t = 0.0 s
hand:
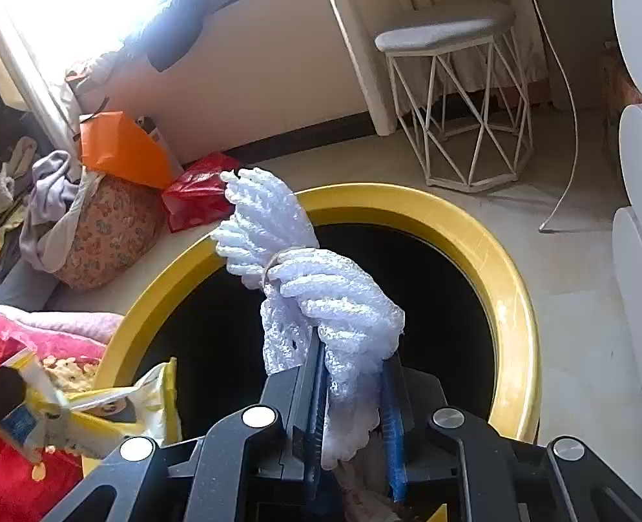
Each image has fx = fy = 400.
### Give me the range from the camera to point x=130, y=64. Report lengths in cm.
136

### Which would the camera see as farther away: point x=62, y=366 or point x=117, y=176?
point x=117, y=176

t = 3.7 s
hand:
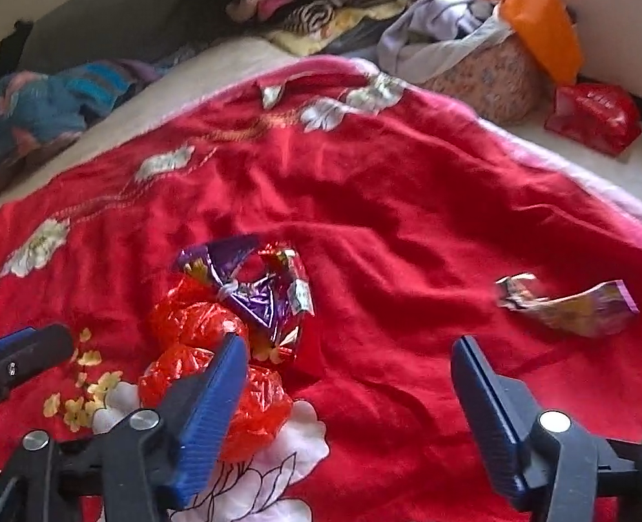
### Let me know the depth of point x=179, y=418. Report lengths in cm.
8

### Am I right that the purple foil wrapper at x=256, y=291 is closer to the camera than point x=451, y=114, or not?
Yes.

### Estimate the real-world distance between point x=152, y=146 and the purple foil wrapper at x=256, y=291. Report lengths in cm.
48

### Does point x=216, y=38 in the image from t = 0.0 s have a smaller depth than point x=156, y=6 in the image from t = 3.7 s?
Yes.

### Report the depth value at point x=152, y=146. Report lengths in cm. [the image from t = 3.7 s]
61

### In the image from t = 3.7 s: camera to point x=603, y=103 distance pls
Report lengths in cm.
101

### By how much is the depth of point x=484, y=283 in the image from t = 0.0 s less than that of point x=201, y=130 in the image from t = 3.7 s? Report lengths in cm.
41

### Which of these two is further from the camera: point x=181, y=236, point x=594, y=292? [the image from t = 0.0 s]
point x=181, y=236

